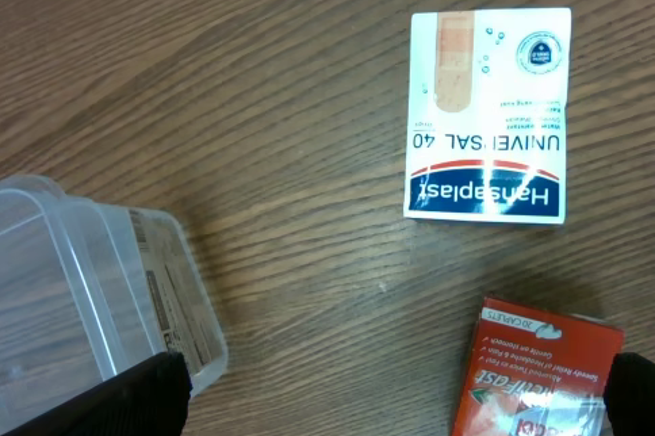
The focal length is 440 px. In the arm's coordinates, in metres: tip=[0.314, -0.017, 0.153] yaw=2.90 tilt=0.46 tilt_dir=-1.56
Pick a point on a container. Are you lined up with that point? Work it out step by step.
Container: pixel (87, 298)
Where the gripper would land: (426, 280)
Error right in the image ≈ -0.135 m
Error up in the image ≈ 0.002 m
Image right, in the arm's axes = (cos(yaw), sin(yaw)) = (cos(2.90), sin(2.90)) = (-0.971, 0.239)
Image up, in the arm's axes = (-sin(yaw), cos(yaw)) = (-0.239, -0.971)
Move = error right × image right + error up × image up = -0.135 × (-0.971, 0.239) + 0.002 × (-0.239, -0.971) = (0.131, -0.034) m
New position = tip + move = (0.314, -0.017) + (0.131, -0.034) = (0.445, -0.051) m
Length of the move = √(0.131² + (-0.034)²) = 0.135 m
Lined up (within 0.02 m)? 0.135 ≥ 0.02, so no
